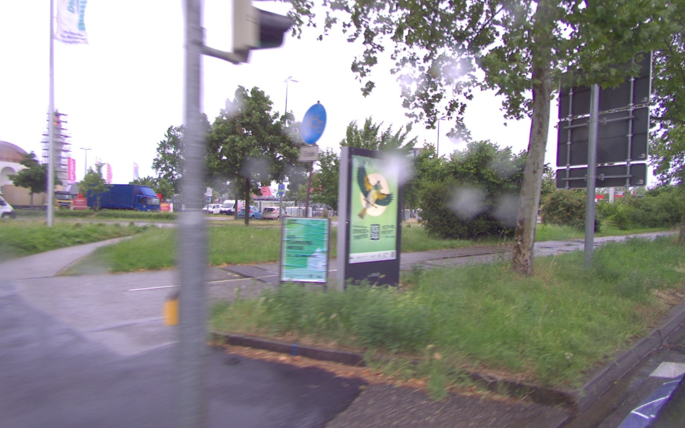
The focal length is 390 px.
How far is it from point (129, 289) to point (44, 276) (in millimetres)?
2297

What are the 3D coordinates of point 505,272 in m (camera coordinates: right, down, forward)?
(2.80, 0.98, 6.82)

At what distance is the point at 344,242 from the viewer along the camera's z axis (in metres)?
6.38

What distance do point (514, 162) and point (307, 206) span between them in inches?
674

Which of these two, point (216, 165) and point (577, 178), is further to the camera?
point (216, 165)

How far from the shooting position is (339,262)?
6399 mm

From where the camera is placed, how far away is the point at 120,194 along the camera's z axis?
41.7 metres

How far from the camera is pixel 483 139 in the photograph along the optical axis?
21606 millimetres

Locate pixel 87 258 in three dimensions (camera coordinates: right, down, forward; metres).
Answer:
(-5.98, 1.01, 8.97)

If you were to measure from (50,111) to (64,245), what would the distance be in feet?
19.0

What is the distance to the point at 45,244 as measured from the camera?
10741 mm

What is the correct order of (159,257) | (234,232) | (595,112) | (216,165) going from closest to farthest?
(159,257)
(595,112)
(234,232)
(216,165)

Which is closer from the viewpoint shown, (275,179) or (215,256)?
(215,256)

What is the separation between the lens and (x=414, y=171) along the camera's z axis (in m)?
14.4

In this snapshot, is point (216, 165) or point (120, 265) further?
point (216, 165)

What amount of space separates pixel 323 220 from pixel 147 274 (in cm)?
461

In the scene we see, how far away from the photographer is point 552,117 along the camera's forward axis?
694 cm

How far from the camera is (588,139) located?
9.89 m

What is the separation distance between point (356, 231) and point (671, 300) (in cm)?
521

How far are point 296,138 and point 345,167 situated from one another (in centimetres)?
1367

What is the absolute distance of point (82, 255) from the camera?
9.36 m

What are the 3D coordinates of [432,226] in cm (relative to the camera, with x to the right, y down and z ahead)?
(443, 57, 1934)

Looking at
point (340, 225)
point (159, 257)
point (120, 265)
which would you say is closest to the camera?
point (340, 225)
